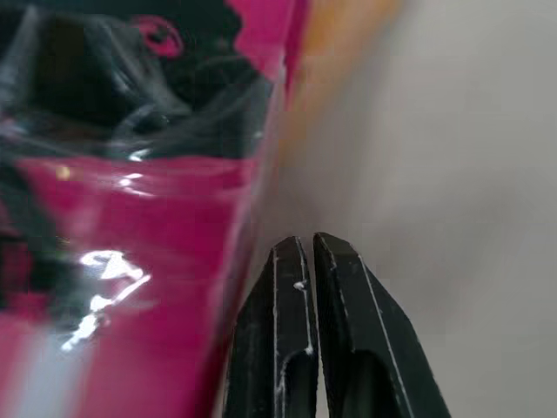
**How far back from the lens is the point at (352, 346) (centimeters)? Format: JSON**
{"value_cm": 5.9}

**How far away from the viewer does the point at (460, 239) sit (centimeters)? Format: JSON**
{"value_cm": 10.5}

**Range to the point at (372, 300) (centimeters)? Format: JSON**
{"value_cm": 6.7}

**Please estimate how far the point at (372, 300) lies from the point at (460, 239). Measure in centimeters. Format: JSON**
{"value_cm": 5.5}

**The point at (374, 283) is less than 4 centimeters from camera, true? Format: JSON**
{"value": false}

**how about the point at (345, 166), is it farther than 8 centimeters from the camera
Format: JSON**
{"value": true}

